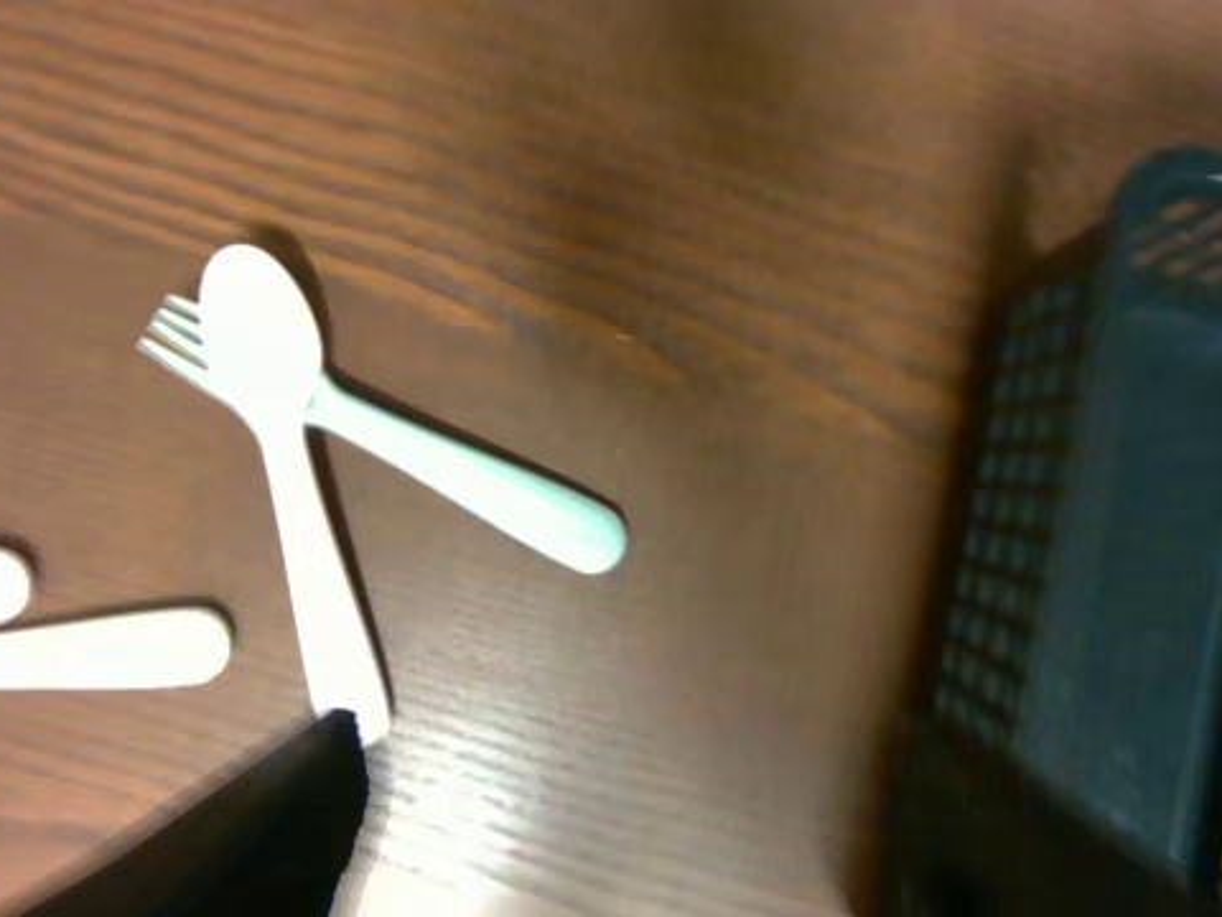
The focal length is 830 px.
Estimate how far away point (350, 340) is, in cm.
26.8
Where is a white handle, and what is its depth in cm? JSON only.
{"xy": [556, 520], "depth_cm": 26.8}
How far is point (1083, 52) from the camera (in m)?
0.282
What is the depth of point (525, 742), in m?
0.272
